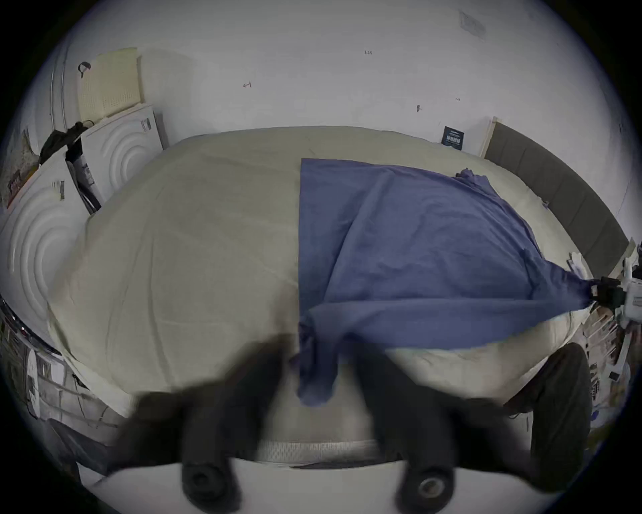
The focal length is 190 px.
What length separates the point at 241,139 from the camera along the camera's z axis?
2.141 ft

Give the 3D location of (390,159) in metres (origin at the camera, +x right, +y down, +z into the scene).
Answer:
(0.204, -0.291, 0.489)

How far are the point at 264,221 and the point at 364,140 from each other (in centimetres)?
59.2

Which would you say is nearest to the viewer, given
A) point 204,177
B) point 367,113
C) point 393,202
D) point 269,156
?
point 393,202

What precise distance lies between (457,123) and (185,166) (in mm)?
1482

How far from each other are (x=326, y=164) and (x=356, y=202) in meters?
0.17

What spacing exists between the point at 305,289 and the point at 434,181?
412mm

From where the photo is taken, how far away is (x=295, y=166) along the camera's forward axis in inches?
16.06

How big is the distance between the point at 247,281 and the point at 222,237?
9.3 centimetres

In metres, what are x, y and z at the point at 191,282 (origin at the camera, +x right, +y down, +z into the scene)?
(-0.164, 0.031, 0.202)

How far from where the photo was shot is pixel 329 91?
75.4cm

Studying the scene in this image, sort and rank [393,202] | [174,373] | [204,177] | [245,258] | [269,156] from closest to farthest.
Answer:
[174,373] < [245,258] < [393,202] < [204,177] < [269,156]

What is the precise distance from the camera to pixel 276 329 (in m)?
0.18

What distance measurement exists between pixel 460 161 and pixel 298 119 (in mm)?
857

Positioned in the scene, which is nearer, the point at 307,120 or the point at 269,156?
the point at 269,156

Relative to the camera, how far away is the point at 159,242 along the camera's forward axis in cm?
24.4

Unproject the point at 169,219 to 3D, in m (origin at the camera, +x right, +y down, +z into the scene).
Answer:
(-0.290, -0.074, 0.283)

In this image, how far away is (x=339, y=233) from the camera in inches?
10.33

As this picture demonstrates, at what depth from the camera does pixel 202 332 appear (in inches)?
6.50

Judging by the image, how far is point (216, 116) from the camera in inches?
31.38

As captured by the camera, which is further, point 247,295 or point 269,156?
point 269,156

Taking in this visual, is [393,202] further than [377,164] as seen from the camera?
No

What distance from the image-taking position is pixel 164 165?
50.7cm
